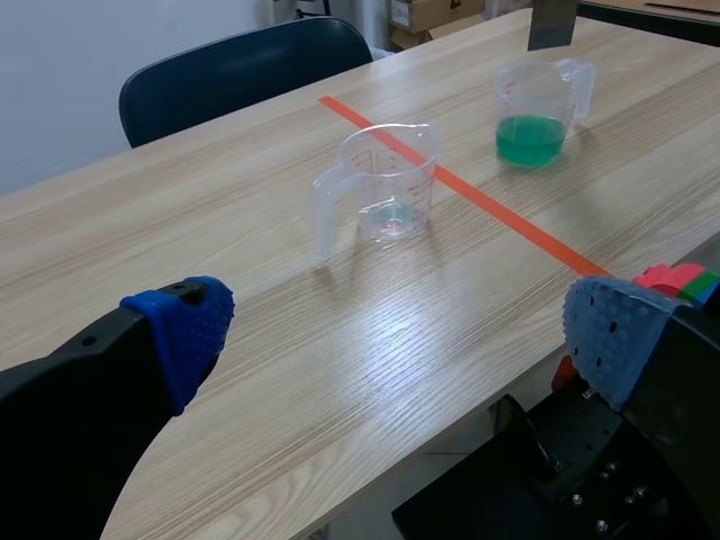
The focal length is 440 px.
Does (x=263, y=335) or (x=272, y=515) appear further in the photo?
(x=263, y=335)

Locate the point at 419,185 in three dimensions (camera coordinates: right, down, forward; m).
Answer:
(0.049, -0.084, 0.396)

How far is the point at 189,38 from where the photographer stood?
4.526ft

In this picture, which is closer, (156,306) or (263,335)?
(156,306)

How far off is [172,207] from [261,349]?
25.7cm

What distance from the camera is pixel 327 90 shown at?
711 mm

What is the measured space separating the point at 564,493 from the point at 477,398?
239 mm

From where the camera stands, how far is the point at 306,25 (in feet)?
2.48

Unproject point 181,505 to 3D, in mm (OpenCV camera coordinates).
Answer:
(-119, 148, 286)

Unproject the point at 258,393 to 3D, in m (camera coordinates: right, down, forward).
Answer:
(-0.081, 0.087, 0.338)

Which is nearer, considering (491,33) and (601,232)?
(601,232)

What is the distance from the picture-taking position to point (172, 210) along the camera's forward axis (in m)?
0.52

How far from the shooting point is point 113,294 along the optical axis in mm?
433

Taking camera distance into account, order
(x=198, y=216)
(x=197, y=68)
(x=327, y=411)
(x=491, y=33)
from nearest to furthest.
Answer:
(x=327, y=411) < (x=198, y=216) < (x=197, y=68) < (x=491, y=33)

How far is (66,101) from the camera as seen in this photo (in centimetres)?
87.4

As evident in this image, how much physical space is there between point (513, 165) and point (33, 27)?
35.33 inches

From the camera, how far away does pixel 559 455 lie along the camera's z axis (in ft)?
1.61

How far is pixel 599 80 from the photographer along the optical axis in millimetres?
634

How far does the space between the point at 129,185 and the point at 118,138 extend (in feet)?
1.86

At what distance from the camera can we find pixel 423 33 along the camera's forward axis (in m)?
2.43

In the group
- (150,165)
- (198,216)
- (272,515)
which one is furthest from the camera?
(150,165)

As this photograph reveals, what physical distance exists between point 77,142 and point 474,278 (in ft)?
2.93

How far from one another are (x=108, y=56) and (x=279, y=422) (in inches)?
41.80
